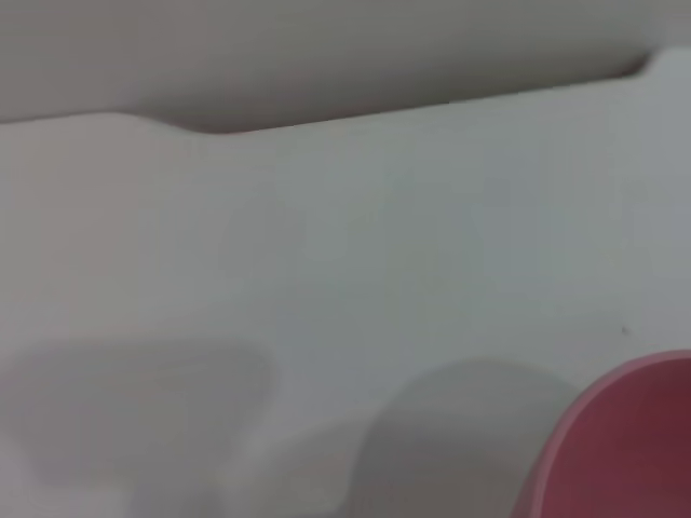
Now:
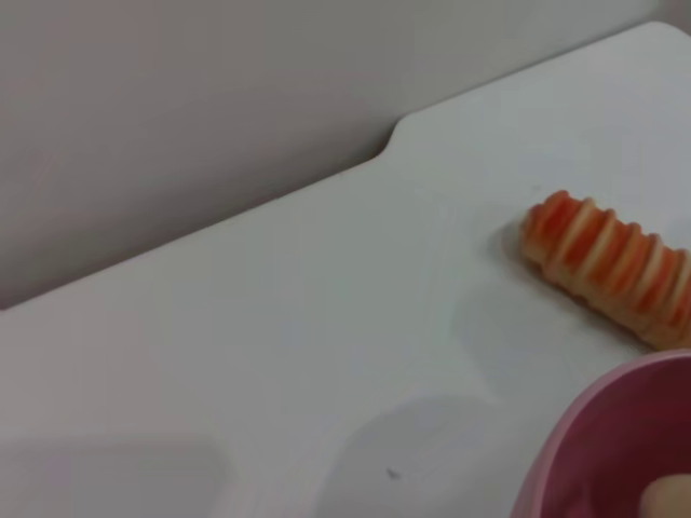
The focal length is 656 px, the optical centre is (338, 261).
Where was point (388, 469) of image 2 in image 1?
[620, 327]
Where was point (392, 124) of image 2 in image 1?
[645, 53]
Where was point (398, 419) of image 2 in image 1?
[632, 292]
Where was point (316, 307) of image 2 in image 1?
[568, 186]
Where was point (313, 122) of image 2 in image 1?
[589, 27]
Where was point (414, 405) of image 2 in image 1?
[646, 286]
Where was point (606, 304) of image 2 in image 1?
out of view
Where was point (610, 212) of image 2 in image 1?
out of view
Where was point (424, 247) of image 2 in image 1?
[667, 163]
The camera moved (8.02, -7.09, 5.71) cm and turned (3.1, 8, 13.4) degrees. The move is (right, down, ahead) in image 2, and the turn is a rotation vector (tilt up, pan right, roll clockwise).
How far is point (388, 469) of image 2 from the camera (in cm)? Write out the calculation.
In image 1: (620, 327)
Lens distortion: small
Without the rotation = (620, 327) rotated by (-3.1, -8, -13.4) degrees = (530, 305)
Disparity in y = 305 − 469 = -164 px
Pixels from centre = 305 − 261 = 44 px
Depth = (focal length × move down − pixels from centre × move ahead) ÷ disparity = (656 × (-7.09) − 44 × 5.71) ÷ (-164) = (-4651.04 − 251.24) ÷ (-164) = -4902.28 ÷ (-164) = 29.9 cm
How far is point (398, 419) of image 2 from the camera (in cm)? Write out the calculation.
In image 1: (632, 292)
Lens distortion: small
Without the rotation = (632, 292) rotated by (-3.1, -8, -13.4) degrees = (532, 270)
Disparity in y = 270 − 419 = -149 px
Pixels from centre = 270 − 261 = 9 px
Depth = (focal length × move down − pixels from centre × move ahead) ÷ disparity = (656 × (-7.09) − 9 × 5.71) ÷ (-149) = (-4651.04 − 51.39) ÷ (-149) = -4702.43 ÷ (-149) = 31.6 cm
